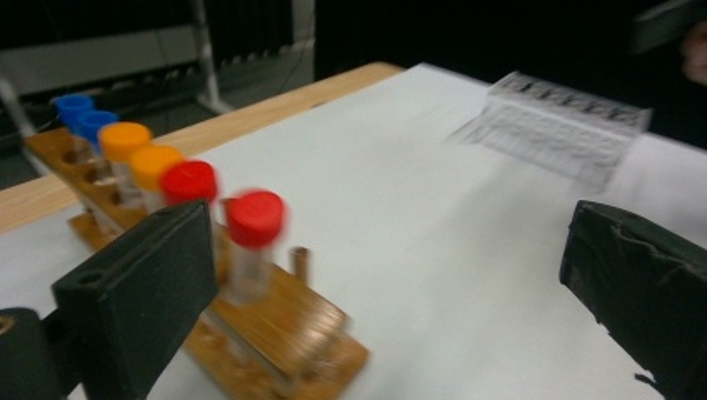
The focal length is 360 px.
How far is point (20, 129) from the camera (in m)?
1.275
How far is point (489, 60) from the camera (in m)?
1.064
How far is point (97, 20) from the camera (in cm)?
161.6
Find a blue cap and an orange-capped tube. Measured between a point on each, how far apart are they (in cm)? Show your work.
Blue cap: pixel (92, 120), depth ~ 18.7 cm
Orange-capped tube: pixel (124, 137), depth ~ 16.6 cm
Difference in the image plane ~ 3.3 cm
Depth difference = 18.7 - 16.6 = 2.1 cm
Distance = sqrt(difference in the image plane**2 + depth difference**2) = sqrt(3.3**2 + 2.1**2) = 3.9 cm
